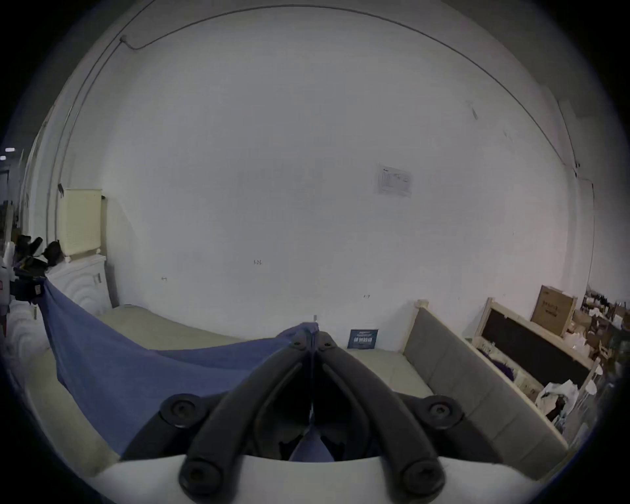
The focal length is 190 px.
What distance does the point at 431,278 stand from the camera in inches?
37.92

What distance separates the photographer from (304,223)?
906 millimetres

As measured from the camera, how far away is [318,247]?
0.925m

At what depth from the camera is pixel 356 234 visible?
918 mm

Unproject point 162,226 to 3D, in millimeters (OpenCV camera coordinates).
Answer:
(-931, -156, 884)

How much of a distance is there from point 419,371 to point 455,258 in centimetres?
69.8

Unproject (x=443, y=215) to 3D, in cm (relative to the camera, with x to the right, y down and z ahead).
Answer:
(74.8, -21.7, 90.7)

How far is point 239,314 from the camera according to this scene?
974mm

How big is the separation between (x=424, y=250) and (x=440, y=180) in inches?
16.64

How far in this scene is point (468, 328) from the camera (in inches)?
40.88

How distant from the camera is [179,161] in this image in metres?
0.828

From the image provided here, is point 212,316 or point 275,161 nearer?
point 275,161

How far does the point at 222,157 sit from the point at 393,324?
1354 millimetres

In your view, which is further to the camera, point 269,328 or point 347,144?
point 269,328

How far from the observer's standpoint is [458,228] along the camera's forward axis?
0.920 metres

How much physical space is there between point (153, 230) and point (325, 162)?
43.89 inches

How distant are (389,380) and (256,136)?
1404 millimetres

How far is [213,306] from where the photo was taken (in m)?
0.965

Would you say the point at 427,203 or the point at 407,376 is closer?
the point at 407,376

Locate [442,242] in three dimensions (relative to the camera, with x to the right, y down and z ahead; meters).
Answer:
(0.750, -0.060, 0.932)

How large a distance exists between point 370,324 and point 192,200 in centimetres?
123.1
